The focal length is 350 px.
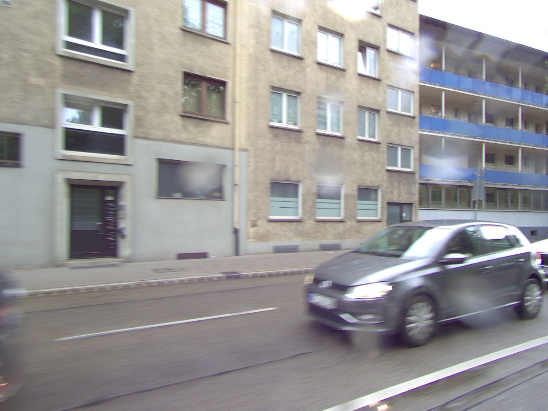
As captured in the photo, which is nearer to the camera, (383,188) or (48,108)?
(48,108)

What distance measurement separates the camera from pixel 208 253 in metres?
11.9

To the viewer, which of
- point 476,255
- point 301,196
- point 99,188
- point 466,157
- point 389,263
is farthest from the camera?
point 466,157

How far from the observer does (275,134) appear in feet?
44.1

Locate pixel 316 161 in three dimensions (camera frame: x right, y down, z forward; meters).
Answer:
(1.76, -1.74, 14.39)

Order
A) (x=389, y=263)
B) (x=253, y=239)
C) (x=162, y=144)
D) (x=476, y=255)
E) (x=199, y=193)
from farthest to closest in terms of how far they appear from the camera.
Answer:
(x=253, y=239), (x=199, y=193), (x=162, y=144), (x=476, y=255), (x=389, y=263)

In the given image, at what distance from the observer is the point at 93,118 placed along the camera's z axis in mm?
10167

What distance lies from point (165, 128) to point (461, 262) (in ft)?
31.1

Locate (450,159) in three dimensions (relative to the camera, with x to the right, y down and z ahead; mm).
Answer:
(11307, -2836, 22326)

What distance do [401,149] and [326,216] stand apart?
5.74m

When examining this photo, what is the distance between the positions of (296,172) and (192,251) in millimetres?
5114

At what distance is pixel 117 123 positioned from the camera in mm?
12627

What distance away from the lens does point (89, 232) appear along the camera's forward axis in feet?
33.6

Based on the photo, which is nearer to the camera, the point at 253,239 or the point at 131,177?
the point at 131,177

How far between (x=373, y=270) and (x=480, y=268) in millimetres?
1661

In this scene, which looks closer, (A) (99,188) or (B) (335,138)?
(A) (99,188)

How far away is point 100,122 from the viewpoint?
12.4m

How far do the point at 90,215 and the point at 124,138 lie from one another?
2.48m

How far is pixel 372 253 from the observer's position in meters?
4.90

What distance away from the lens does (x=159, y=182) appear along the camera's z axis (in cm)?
1114

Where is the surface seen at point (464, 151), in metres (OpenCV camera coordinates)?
(12.51, -3.39, 22.83)

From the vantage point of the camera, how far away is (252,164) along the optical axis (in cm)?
1288

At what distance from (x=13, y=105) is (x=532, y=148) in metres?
29.3
